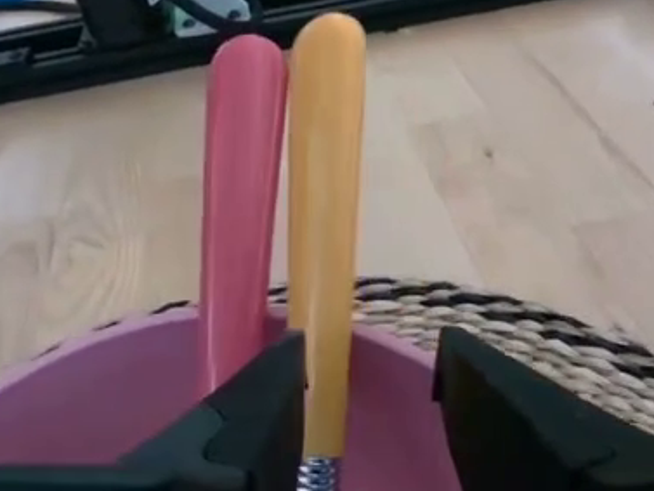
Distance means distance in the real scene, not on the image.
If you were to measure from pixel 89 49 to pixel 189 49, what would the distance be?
0.214 feet

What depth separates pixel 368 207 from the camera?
0.873 feet

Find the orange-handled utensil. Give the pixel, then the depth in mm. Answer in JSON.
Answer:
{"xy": [323, 200], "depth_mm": 121}

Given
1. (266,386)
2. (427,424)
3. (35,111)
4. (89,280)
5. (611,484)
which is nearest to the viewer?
(611,484)

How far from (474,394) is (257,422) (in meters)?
0.036

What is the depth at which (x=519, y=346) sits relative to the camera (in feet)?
0.651

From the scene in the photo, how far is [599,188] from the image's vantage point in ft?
0.849

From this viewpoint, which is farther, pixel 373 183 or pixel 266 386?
pixel 373 183

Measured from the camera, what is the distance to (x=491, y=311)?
0.683 feet

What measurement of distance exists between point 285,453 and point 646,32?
0.374 meters

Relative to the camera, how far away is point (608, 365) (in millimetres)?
191

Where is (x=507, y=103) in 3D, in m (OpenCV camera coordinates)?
(0.099, -0.078, 0.312)

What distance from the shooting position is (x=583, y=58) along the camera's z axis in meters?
0.336

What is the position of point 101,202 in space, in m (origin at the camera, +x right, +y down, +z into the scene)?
(-0.118, -0.022, 0.289)

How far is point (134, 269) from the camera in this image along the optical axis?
253 mm

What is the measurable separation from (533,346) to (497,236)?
0.197 feet

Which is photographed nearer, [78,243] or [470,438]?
[470,438]

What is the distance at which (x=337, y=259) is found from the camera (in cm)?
12.2
